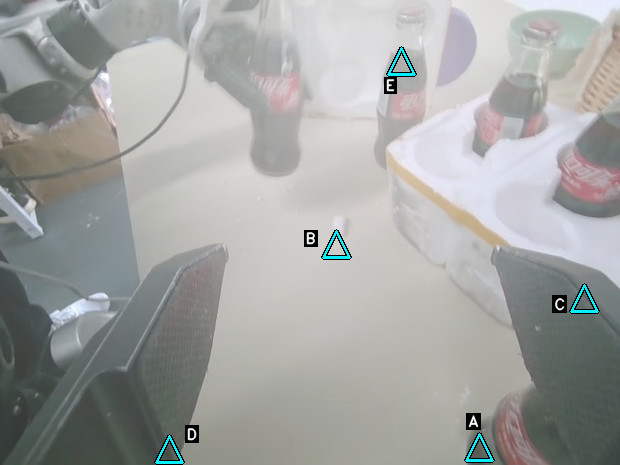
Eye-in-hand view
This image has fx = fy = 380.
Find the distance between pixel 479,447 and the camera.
9.9 in
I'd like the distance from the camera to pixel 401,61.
14.9 in
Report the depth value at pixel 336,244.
16.2 in
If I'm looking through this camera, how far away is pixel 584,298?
2.6 in
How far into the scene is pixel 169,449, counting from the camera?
2.6 in
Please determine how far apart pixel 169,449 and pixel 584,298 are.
3.0 in
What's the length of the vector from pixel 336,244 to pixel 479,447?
8.7 in
